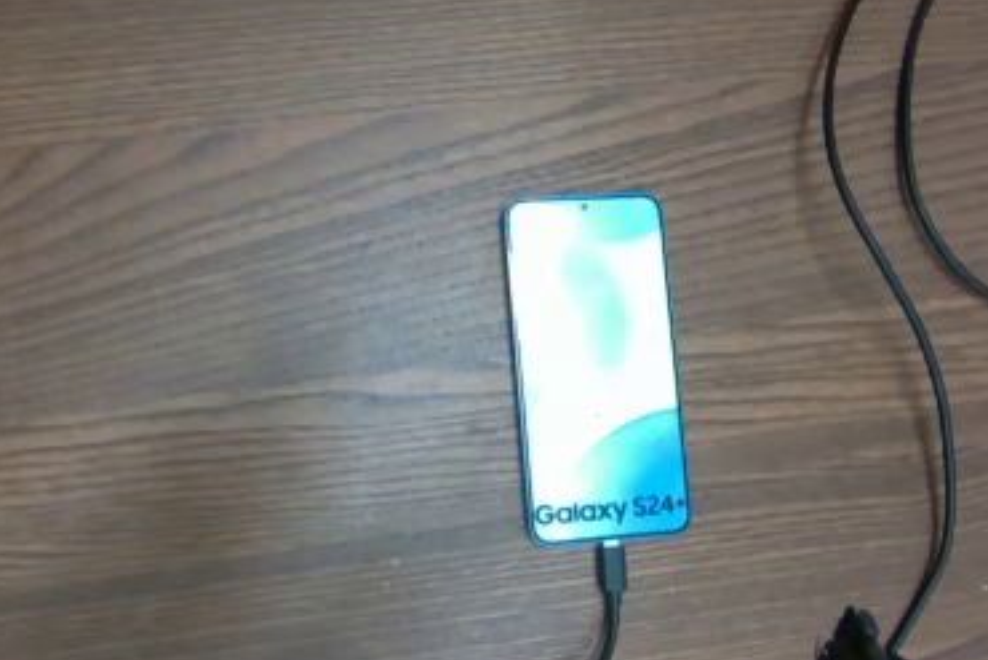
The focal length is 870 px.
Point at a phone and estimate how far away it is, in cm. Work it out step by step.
Pixel: (586, 241)
Opposite edges: (581, 197), (612, 537)
Size in pixels = √((612 − 581)² + (537 − 197)²) = 341 px
Real size ≈ 15.7 cm
Distance from the camera = focal length × real size / size in pixels = 870 × 15.7 / 341 = 40.1 cm
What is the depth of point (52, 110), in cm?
38.7
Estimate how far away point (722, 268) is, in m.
0.417
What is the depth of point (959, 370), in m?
0.427
